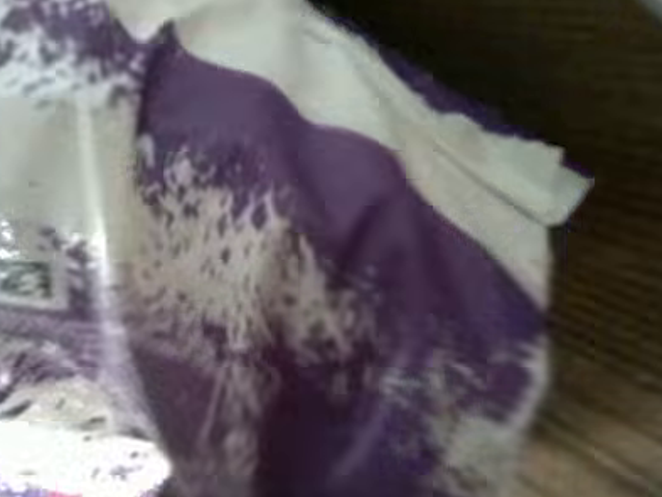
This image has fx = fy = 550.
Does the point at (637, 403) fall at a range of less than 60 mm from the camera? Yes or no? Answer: No.
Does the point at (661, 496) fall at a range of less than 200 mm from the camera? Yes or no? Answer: Yes.
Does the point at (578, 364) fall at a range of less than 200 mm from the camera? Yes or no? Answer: Yes.
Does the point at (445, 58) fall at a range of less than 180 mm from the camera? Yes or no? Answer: Yes.
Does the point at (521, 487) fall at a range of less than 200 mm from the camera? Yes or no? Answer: Yes.
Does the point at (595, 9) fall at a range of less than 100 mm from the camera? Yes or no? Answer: Yes.
